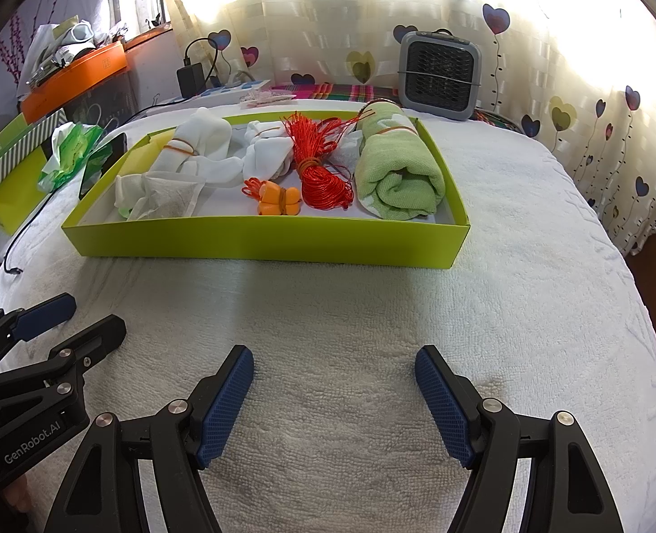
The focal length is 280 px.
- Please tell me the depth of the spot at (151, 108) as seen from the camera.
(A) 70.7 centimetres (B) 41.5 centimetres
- B
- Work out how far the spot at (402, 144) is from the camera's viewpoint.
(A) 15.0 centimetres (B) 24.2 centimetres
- A
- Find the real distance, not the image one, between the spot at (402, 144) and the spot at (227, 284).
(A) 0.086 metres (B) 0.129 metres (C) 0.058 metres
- B
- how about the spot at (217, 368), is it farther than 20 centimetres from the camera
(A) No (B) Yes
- A
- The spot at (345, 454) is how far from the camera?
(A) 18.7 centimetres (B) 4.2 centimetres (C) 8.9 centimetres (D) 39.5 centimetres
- C
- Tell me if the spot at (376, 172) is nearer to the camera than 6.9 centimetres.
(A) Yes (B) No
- B
